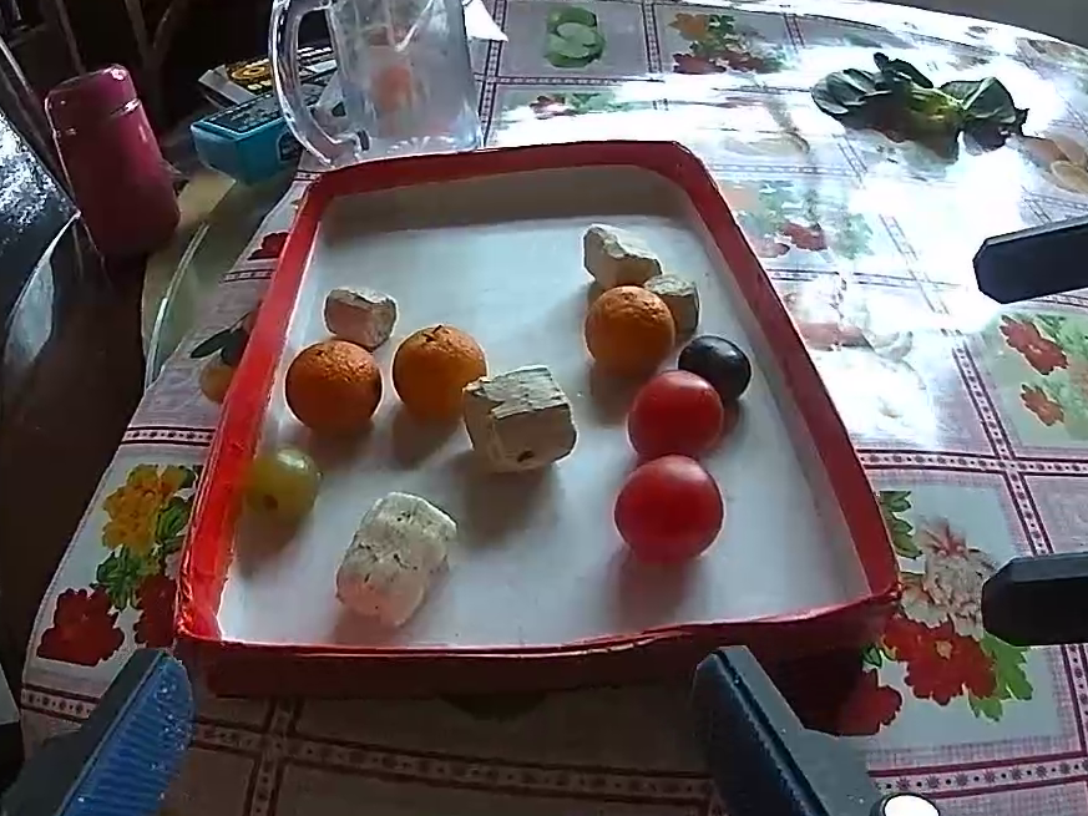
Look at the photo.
Q: In a horizontally mirrored copy of this shot, the red tomato seen at <667, 507> sits on which side of the dimpled round orange seen at <335, 379>, right or left?
A: Left.
Q: If the robot finishes with the dimpled round orange seen at <335, 379> and moves on to the red tomato seen at <667, 507>, is its sideways motion in the image to the left or right?
A: Right.
